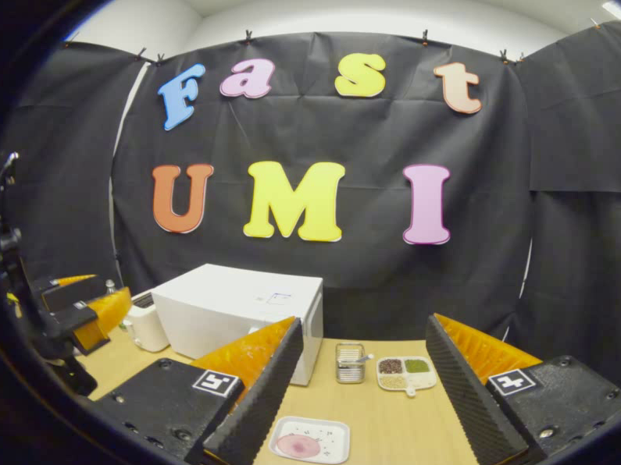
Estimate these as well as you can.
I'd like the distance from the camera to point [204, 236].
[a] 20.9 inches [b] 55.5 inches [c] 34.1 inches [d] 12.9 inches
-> [c] 34.1 inches
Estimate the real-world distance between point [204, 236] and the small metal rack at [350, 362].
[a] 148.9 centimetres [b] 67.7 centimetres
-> [b] 67.7 centimetres
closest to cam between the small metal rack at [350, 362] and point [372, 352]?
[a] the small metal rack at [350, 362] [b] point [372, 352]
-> [a] the small metal rack at [350, 362]
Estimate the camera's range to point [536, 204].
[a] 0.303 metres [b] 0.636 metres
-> [b] 0.636 metres
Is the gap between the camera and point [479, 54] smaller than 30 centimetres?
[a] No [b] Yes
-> [a] No
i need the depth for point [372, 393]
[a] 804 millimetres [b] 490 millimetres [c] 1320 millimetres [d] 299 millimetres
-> [b] 490 millimetres
